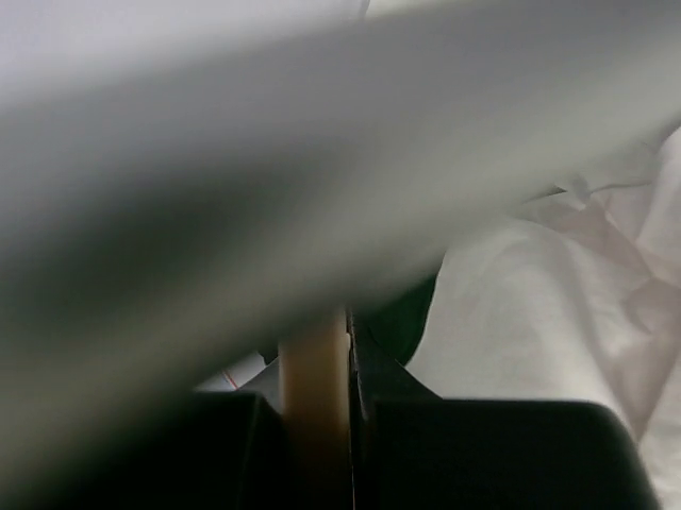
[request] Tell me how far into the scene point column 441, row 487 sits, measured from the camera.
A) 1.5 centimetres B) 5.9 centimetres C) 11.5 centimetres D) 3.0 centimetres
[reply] D) 3.0 centimetres
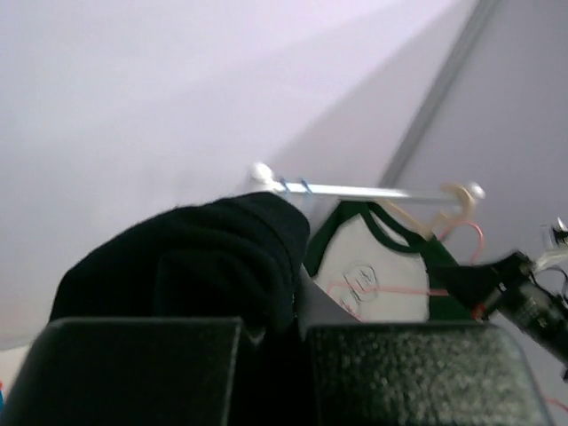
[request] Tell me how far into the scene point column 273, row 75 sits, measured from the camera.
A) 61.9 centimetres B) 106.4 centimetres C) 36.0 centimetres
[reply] A) 61.9 centimetres
